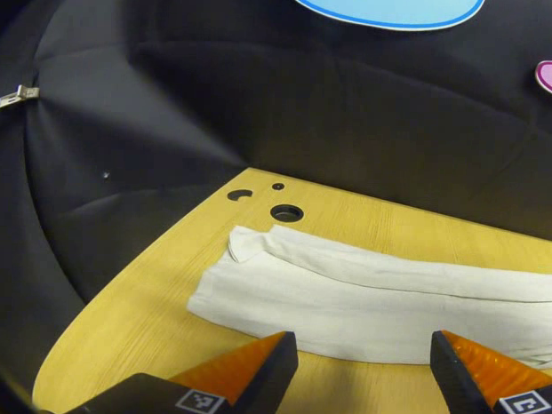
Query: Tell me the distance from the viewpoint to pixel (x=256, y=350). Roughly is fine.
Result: 12 centimetres.
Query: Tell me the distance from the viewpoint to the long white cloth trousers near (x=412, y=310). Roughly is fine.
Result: 27 centimetres.
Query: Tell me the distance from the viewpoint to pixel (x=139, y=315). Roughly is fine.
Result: 25 centimetres.
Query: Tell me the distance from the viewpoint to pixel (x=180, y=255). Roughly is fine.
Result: 36 centimetres.
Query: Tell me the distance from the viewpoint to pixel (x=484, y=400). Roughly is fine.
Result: 6 centimetres.
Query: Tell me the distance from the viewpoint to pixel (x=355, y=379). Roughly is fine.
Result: 20 centimetres.
